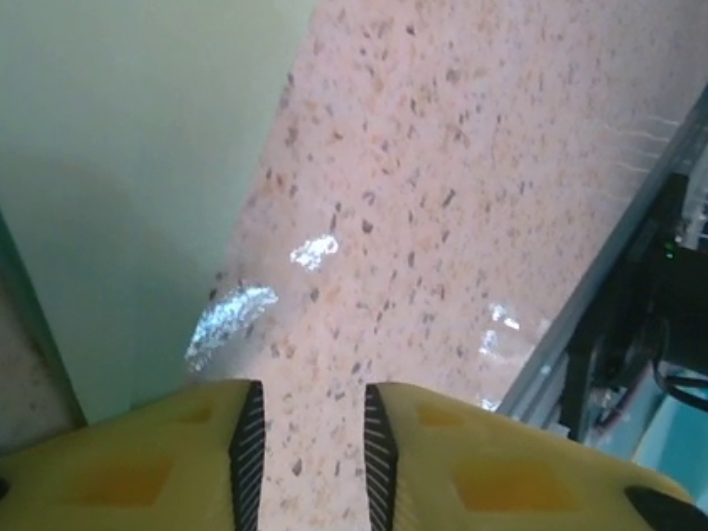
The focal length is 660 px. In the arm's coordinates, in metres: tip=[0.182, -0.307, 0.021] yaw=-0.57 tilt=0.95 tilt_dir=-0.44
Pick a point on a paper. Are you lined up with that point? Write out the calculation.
Paper: pixel (139, 54)
Spot straight below the gripper: (243, 375)
Offset right in the picture ≈ -0.014 m
Offset up in the picture ≈ 0.052 m
Picture right, in the arm's axes = (cos(yaw), sin(yaw)) = (cos(-0.57), sin(-0.57)) = (0.842, -0.540)
Picture up, in the arm's axes = (-sin(yaw), cos(yaw)) = (0.540, 0.842)
Move = offset right * picture right + offset up * picture up = -0.014 * (0.842, -0.540) + 0.052 * (0.540, 0.842) = (0.016, 0.051) m
Goal = tip + move = (0.182, -0.307) + (0.016, 0.051) = (0.198, -0.256) m
Distance to move = sqrt(0.016^2 + 0.051^2) = 0.053 m
Lined up (within 0.02 m)? 0.053 >= 0.02, so no
